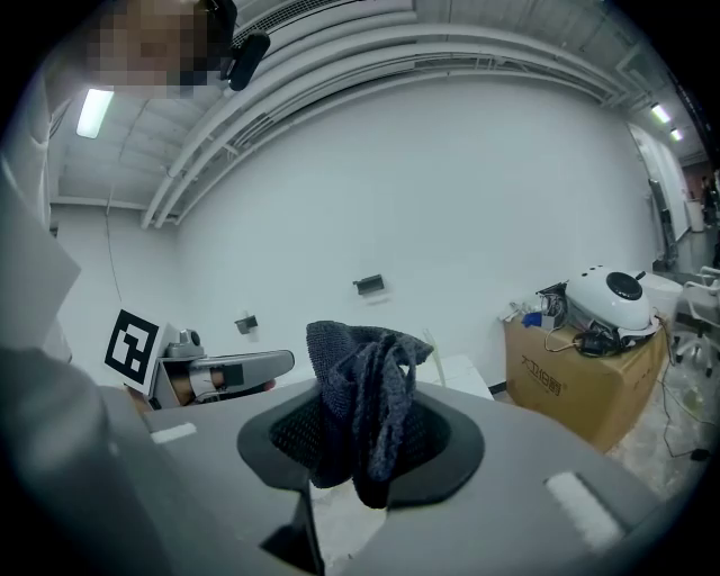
What's the camera depth reading for the spot at 429,366? -> 95.1 centimetres
Depth comparison between the spot at 230,334 and the spot at 324,405: which is farther? -> The spot at 230,334
How far does the camera sit from the spot at 311,402? -> 7.4 centimetres
What depth does the camera see the spot at 288,300 at? -> 125.9 centimetres
In this picture, how far from the camera is the spot at 223,278? -> 140.1 centimetres
